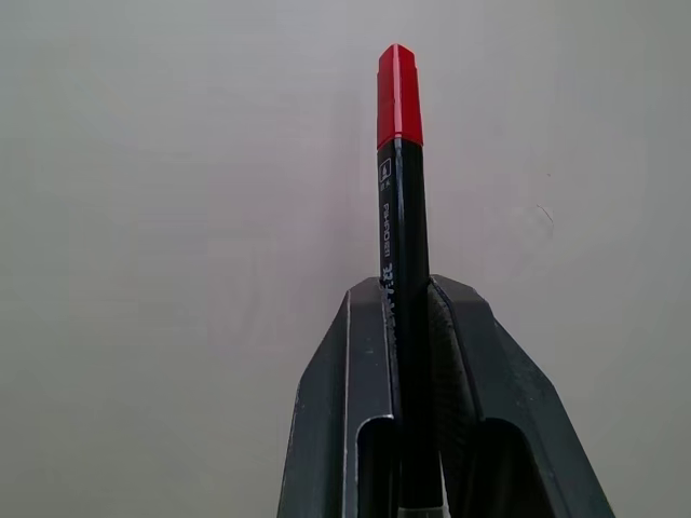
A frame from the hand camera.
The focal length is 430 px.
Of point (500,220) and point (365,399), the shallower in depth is point (365,399).
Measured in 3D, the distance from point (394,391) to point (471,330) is 1.8 cm.
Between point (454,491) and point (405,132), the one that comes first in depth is point (454,491).
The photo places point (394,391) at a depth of 6.3 cm.
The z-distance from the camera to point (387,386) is 6.3 cm.
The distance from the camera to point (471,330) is 7.1 cm.
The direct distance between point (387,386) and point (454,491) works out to 2.3 cm.
